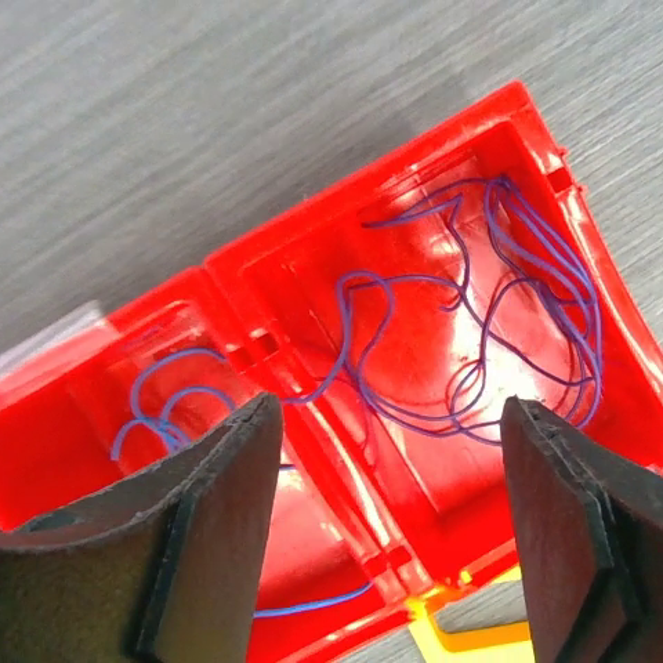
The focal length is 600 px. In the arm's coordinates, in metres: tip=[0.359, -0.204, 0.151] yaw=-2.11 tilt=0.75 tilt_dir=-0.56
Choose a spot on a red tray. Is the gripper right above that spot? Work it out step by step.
Red tray: pixel (388, 531)
Where the gripper would land: (398, 338)
Offset right in the picture ≈ -0.003 m
Offset up in the picture ≈ -0.059 m
Picture right, in the arm's axes = (cos(yaw), sin(yaw)) = (cos(-2.11), sin(-2.11)) = (-0.513, -0.858)
Picture up, in the arm's axes = (-sin(yaw), cos(yaw)) = (0.858, -0.513)
Move = offset right * picture right + offset up * picture up = -0.003 * (-0.513, -0.858) + (-0.059) * (0.858, -0.513) = (-0.049, 0.033) m
New position = tip + move = (0.359, -0.204) + (-0.049, 0.033) = (0.310, -0.171) m
Distance to move = sqrt((-0.049)^2 + 0.033^2) = 0.059 m
Lined up (within 0.02 m)? 0.059 >= 0.02, so no
